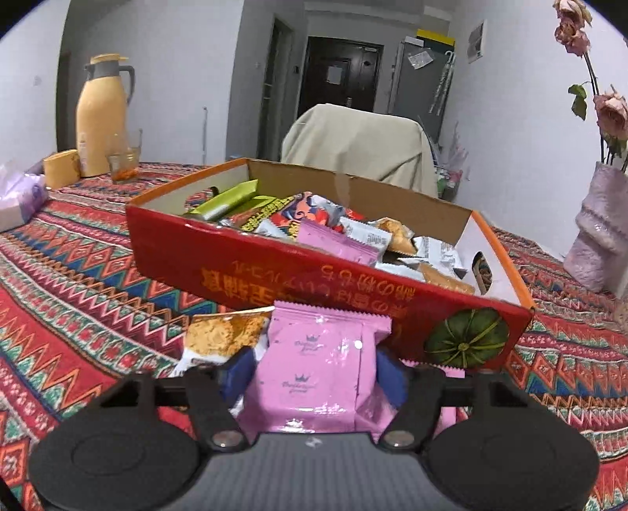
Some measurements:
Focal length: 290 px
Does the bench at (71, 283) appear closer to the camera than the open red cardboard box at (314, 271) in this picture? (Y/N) N
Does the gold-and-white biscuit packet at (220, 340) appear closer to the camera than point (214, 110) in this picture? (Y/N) Y
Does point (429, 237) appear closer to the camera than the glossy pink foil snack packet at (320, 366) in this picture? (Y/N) N
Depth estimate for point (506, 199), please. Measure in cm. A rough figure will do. 101 cm
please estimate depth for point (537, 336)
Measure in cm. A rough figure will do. 24 cm
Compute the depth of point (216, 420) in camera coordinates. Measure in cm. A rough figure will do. 6 cm
